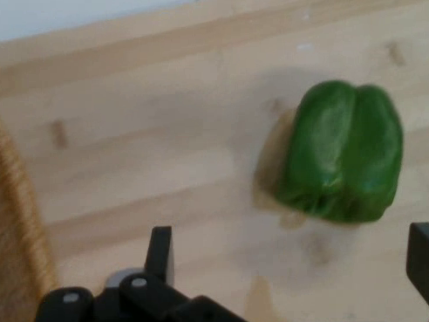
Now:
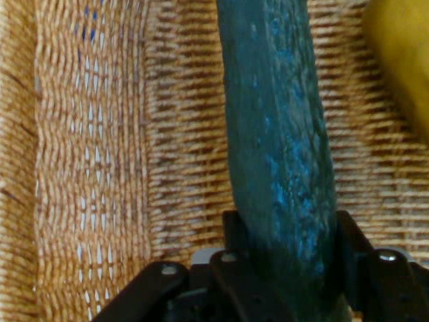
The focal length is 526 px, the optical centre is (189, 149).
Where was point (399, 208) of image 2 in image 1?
out of view
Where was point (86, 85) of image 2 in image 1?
out of view
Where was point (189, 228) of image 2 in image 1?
out of view
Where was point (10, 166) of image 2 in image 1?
out of view
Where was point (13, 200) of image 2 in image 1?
out of view
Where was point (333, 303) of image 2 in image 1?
out of view
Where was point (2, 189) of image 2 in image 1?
out of view
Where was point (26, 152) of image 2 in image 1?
out of view
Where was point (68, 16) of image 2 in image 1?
out of view
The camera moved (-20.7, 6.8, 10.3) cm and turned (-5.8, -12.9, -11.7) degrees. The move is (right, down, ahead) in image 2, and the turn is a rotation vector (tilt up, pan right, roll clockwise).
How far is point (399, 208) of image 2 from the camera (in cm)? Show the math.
Match in image 1: out of view, so can't triangulate
Depth by eye ≈ 23.0 cm
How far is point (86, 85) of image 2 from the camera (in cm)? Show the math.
Match in image 1: out of view, so can't triangulate
Depth by eye ≈ 23.1 cm
